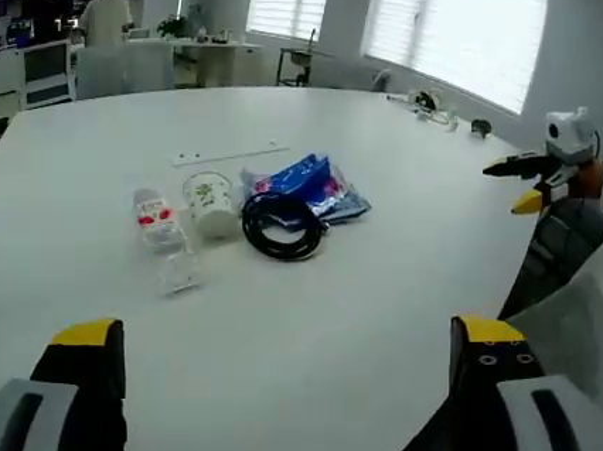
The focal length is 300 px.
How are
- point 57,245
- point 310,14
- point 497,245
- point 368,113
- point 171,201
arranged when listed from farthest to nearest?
point 310,14
point 368,113
point 497,245
point 171,201
point 57,245

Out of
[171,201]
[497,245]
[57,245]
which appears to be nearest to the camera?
[57,245]

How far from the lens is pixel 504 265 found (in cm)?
47.7

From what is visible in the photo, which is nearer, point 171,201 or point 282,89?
point 171,201

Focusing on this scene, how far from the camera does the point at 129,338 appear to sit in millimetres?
253

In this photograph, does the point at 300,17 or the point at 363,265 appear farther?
the point at 300,17

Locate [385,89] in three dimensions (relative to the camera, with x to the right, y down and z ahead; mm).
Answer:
(834, -1293, 2599)

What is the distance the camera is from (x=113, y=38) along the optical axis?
6.105 feet

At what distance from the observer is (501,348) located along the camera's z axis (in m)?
0.079

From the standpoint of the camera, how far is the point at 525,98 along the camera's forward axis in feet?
5.407

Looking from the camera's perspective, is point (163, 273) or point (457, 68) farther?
point (457, 68)

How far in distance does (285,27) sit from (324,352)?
4.204 m

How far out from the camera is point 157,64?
105.6 centimetres

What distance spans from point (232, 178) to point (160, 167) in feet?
0.479

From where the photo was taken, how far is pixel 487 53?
1779 mm

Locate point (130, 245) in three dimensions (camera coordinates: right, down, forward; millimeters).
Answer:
(-227, 32, 354)

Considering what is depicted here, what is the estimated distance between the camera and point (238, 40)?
10.680 ft

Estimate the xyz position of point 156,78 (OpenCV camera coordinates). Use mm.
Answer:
(-637, -633, 1081)

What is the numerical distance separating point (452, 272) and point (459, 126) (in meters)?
1.382

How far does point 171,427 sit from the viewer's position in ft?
0.642

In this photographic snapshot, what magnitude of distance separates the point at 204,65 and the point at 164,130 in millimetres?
3815

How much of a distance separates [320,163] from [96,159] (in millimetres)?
452

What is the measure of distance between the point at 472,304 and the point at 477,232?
0.234 m
